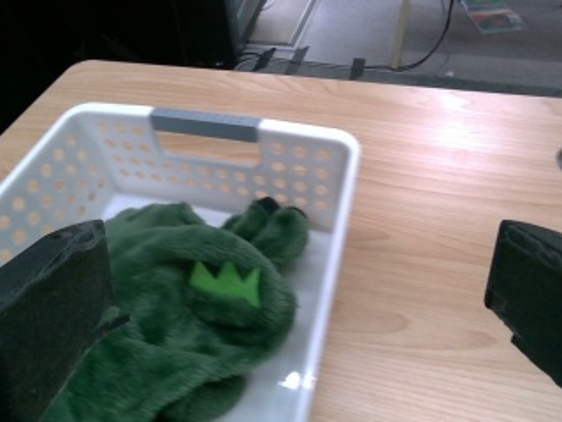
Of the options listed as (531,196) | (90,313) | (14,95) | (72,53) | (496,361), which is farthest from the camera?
(72,53)

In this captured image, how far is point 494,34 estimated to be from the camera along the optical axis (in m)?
1.531

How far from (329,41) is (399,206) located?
1.524 meters

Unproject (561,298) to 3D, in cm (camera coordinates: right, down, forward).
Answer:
(5.0, 1.6, 7.0)

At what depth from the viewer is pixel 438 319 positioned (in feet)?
0.798

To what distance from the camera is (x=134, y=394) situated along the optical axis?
0.206 m

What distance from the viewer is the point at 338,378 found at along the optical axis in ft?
0.739

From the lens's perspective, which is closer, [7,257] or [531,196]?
[7,257]

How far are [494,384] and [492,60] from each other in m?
1.523

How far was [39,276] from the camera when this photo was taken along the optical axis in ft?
0.200

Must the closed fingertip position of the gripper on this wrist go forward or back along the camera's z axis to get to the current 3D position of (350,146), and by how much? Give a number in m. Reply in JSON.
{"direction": "forward", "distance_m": 0.117}

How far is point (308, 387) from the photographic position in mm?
153

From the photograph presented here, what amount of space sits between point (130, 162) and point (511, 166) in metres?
0.306

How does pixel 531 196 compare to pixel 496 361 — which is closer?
pixel 496 361

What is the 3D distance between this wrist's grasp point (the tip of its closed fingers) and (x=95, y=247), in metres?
0.056

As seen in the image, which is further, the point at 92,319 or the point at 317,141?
the point at 317,141

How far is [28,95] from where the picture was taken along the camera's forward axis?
1107 millimetres

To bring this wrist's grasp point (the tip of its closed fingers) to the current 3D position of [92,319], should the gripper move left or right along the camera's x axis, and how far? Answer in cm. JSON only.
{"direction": "left", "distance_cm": 4.3}

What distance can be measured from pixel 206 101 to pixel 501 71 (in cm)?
137.2

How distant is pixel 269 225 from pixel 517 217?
0.598 ft

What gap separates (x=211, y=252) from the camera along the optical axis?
0.759ft

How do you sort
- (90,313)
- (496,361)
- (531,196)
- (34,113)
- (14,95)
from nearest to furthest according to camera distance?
(90,313) < (496,361) < (531,196) < (34,113) < (14,95)

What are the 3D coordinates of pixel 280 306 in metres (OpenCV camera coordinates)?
(-0.001, 0.055, 0.219)

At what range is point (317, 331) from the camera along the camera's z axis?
164 millimetres

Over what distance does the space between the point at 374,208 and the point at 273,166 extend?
0.091m

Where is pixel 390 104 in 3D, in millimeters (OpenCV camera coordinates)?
(106, -103, 374)

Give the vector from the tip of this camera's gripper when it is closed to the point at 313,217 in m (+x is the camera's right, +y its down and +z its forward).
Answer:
(0.019, -0.002, 0.170)
